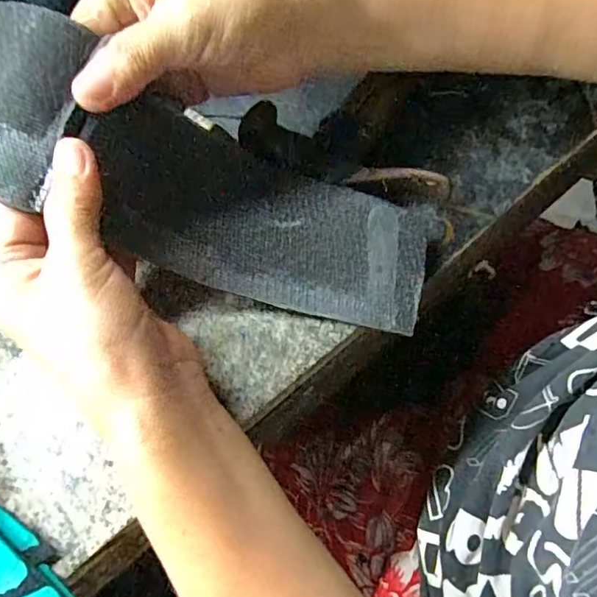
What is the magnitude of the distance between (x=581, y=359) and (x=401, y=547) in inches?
7.39

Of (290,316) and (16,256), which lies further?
(290,316)

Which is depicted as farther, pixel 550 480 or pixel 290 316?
pixel 550 480

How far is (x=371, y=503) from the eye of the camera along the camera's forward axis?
421mm

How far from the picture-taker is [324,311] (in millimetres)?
265

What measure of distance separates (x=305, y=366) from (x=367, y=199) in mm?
96

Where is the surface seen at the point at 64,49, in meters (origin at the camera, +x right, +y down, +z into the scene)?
(-0.097, -0.102, 0.223)

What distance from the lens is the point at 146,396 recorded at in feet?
0.66

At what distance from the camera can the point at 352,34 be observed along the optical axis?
25.9 cm

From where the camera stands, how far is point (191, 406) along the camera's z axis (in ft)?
0.71

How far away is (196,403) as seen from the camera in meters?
0.22

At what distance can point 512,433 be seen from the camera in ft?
1.02

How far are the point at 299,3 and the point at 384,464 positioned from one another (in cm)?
34.4

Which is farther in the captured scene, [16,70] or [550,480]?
[550,480]

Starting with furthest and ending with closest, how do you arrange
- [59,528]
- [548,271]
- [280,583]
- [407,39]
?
[548,271] > [407,39] > [59,528] > [280,583]

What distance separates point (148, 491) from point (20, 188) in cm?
13.7

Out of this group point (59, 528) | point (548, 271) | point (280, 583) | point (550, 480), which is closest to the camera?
point (280, 583)

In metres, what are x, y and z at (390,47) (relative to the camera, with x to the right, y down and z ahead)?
(0.046, -0.123, 0.271)

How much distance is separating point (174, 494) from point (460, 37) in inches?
10.03

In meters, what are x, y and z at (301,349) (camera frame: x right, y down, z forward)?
(0.002, 0.027, 0.264)

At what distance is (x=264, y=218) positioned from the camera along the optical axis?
27.4 centimetres

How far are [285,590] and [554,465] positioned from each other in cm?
18.5

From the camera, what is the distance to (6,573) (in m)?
0.23
